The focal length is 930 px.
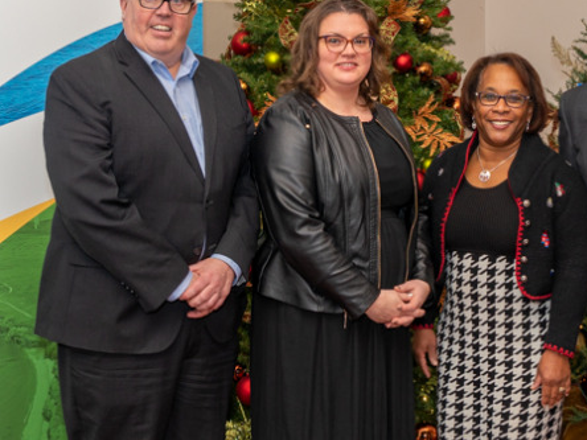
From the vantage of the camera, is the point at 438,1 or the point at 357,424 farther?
the point at 438,1

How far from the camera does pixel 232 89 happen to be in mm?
2583

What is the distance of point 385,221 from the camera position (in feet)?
8.10

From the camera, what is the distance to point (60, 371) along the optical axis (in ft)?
8.12

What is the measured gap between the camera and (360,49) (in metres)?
2.46

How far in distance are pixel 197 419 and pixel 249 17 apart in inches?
64.8

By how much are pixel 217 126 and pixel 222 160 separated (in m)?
0.09

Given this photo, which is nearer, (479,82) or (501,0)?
(479,82)

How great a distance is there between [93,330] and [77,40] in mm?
1060

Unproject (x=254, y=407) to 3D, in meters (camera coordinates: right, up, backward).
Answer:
(-0.10, -0.50, -2.55)

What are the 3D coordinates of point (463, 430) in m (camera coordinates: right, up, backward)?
(0.47, -0.58, -2.54)

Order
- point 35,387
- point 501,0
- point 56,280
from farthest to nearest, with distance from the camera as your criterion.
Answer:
point 501,0 > point 35,387 > point 56,280

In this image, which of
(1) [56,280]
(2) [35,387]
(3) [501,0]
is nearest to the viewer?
(1) [56,280]

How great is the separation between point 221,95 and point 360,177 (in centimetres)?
44

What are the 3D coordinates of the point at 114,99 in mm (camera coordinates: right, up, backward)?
(-430, 294, -2326)

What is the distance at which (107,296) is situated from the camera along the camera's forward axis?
2.36m

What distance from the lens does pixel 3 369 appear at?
305cm

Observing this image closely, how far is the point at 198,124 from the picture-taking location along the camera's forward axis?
97.3 inches

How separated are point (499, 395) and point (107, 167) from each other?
1.18m

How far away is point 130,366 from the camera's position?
7.88 feet

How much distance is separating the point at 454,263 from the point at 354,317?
344 mm

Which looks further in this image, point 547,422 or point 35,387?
point 35,387

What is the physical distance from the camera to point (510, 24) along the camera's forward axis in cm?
666
